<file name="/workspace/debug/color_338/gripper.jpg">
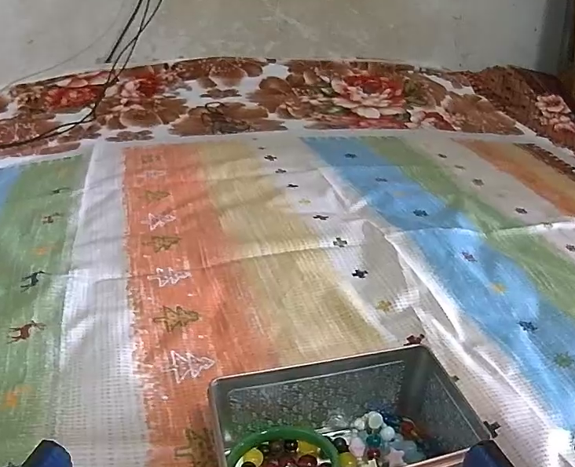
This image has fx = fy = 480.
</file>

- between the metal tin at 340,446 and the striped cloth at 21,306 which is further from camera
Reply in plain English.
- For the metal tin at 340,446 versus the striped cloth at 21,306, the deeper object is the striped cloth.
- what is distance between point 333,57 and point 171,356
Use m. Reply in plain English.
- Point 333,57 and point 171,356 sit about 1.046 meters from each other.
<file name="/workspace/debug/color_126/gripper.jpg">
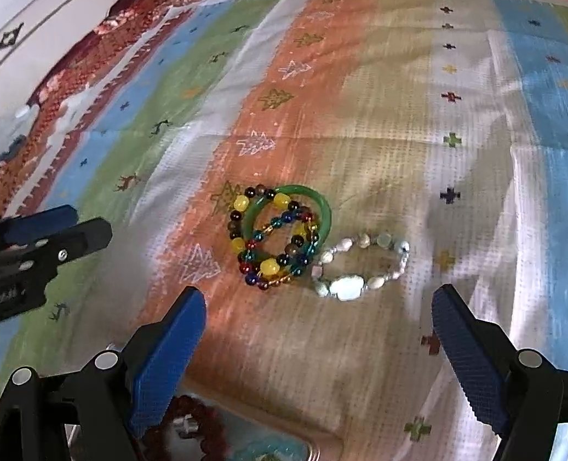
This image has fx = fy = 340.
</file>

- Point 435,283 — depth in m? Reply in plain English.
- Point 435,283 appears at a camera distance of 0.210 meters.
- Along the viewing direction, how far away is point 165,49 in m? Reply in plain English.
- The camera sees point 165,49 at a depth of 0.544 meters.
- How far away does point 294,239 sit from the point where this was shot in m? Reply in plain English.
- Seen from the camera, point 294,239 lies at a depth of 0.252 meters.
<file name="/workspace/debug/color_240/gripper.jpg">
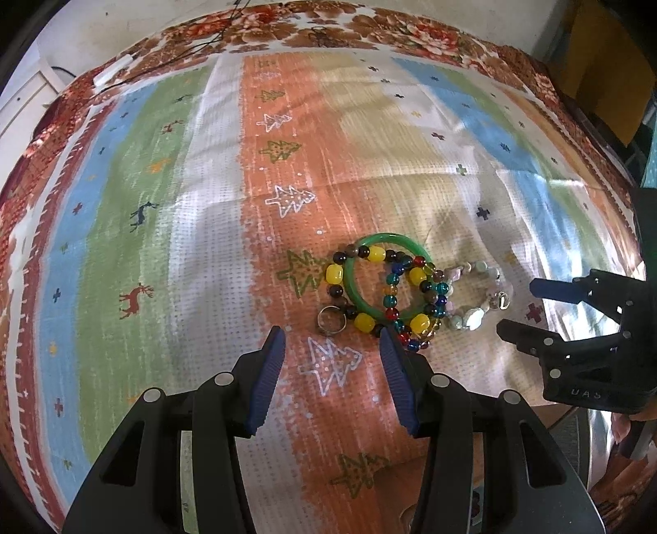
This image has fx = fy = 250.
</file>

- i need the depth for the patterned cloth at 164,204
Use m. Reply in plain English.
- The patterned cloth at 164,204 appears at a camera distance of 0.192 meters.
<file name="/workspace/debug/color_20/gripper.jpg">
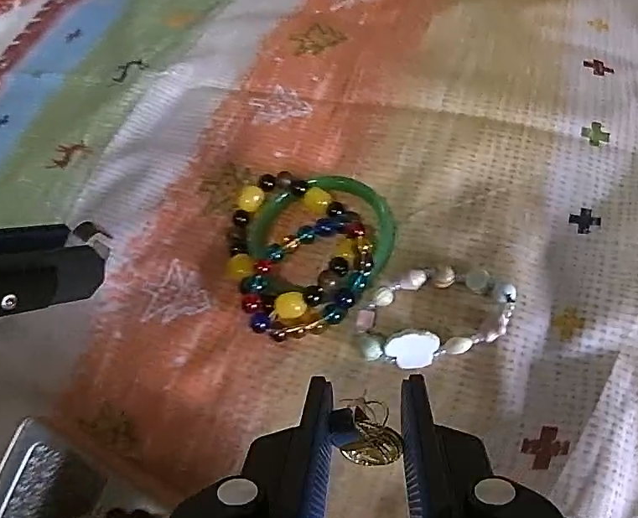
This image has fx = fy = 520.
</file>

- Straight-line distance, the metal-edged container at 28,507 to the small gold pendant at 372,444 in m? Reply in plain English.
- The Euclidean distance from the metal-edged container at 28,507 to the small gold pendant at 372,444 measures 0.153 meters.
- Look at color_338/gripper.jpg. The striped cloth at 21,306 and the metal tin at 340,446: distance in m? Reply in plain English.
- Measured in 3D, the distance from the striped cloth at 21,306 to the metal tin at 340,446 is 0.326 meters.
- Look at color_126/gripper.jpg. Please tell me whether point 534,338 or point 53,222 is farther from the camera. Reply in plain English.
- As for point 534,338 and point 53,222, the farther away is point 53,222.
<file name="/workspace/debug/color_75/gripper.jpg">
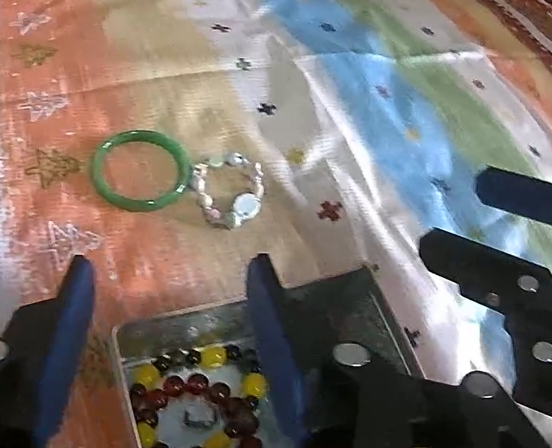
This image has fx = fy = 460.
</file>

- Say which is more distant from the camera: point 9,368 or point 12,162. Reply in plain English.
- Out of point 9,368 and point 12,162, the one further from the camera is point 12,162.
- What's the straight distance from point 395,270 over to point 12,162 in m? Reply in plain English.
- In the real scene, point 395,270 and point 12,162 are separated by 0.294 meters, point to point.
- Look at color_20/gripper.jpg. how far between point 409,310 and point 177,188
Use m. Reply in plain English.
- distance from point 409,310 to point 177,188 is roughly 0.158 meters
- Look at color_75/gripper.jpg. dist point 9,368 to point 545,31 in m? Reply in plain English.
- Point 545,31 lies at a distance from point 9,368 of about 1.044 meters.
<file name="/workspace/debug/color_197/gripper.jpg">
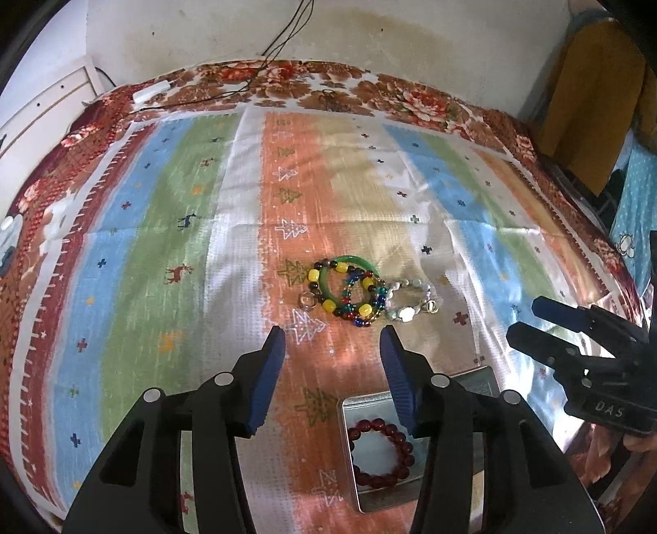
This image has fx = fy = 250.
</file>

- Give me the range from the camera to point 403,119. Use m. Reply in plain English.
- The camera is separated from point 403,119 by 0.676 meters.
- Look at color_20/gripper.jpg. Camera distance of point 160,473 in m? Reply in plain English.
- The distance between the camera and point 160,473 comes out to 0.216 meters.
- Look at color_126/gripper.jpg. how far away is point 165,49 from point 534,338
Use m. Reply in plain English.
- The vector from point 534,338 to point 165,49 has a length of 0.682 meters.
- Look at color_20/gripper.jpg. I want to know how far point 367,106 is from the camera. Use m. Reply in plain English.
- Measured from the camera, point 367,106 is 0.301 meters away.
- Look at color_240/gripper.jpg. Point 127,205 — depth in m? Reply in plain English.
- From where the picture was taken, point 127,205 is about 0.188 meters away.
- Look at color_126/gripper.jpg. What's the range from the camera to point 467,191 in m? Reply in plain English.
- Measured from the camera, point 467,191 is 0.233 meters away.
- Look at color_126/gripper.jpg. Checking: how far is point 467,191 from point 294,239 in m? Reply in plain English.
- A straight line from point 467,191 to point 294,239 would be 0.141 meters long.
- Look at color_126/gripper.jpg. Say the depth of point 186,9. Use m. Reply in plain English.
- The depth of point 186,9 is 0.646 meters.
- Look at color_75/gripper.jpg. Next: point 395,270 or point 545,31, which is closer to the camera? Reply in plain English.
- Comparing how far point 395,270 and point 545,31 are from the camera, the nearer is point 395,270.
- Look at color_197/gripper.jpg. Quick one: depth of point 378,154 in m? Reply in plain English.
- Point 378,154 sits 0.488 meters from the camera.
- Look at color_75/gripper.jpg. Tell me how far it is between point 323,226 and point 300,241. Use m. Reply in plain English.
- The distance from point 323,226 to point 300,241 is 0.024 meters.
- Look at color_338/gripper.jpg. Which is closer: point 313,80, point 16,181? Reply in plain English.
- Comparing point 313,80 and point 16,181, the smaller distance from the camera belongs to point 16,181.
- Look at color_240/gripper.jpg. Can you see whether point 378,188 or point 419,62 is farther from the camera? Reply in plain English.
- Comparing how far point 378,188 and point 419,62 are from the camera, the farther is point 419,62.
